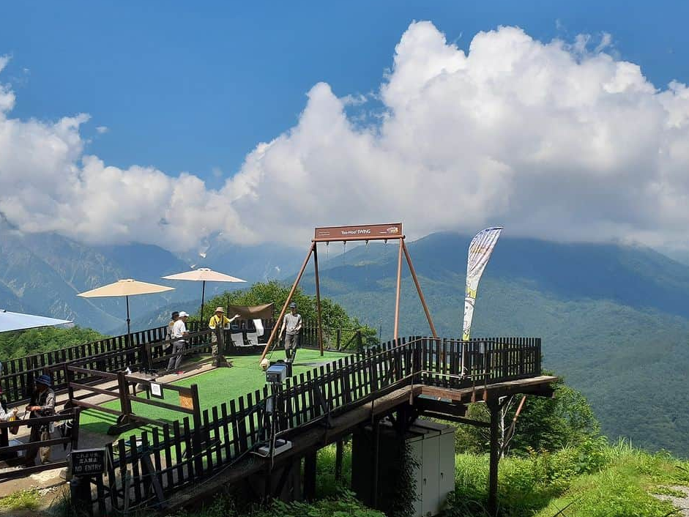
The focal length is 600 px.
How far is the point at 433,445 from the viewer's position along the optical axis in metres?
14.5

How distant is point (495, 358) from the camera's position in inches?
551

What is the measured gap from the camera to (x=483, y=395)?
1327 centimetres

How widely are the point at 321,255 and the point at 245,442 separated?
42.9ft

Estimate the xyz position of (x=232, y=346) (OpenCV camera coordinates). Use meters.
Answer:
(-3.66, 2.89, 19.77)

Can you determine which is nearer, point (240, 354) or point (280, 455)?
point (280, 455)

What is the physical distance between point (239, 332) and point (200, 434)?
10588 mm

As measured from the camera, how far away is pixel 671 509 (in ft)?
40.5

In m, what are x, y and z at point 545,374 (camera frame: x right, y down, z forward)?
(5.72, 3.31, 17.07)

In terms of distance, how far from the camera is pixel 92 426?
11.7 meters

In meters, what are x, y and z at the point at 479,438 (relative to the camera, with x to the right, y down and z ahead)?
(8.89, 11.86, 39.68)

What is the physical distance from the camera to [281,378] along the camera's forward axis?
379 inches

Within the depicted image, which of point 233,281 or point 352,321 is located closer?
point 233,281

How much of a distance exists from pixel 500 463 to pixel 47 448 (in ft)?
52.7

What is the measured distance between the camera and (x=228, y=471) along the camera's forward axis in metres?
9.05

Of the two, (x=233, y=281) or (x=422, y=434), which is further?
(x=233, y=281)

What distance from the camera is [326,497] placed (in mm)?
14284

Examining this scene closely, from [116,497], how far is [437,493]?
29.0 feet

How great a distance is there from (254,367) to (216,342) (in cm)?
178

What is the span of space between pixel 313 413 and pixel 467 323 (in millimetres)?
7856

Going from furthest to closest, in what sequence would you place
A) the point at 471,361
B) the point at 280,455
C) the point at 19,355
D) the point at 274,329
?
the point at 19,355 → the point at 274,329 → the point at 471,361 → the point at 280,455

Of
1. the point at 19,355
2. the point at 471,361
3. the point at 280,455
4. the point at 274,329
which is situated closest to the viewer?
the point at 280,455

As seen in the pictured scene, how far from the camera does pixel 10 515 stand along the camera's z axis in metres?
7.89
